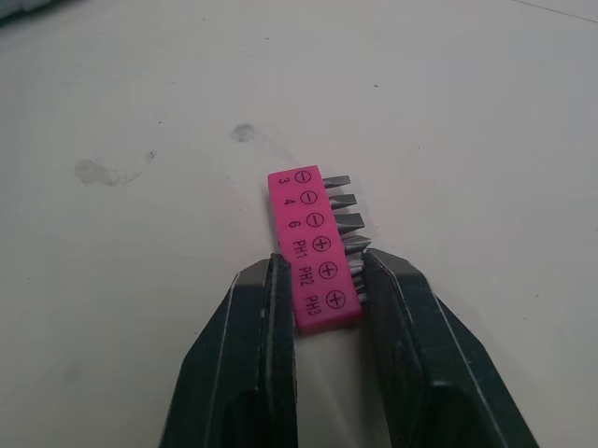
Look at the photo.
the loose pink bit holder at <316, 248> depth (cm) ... 9.6
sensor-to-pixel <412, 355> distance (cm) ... 6.2
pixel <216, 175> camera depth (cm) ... 11.9
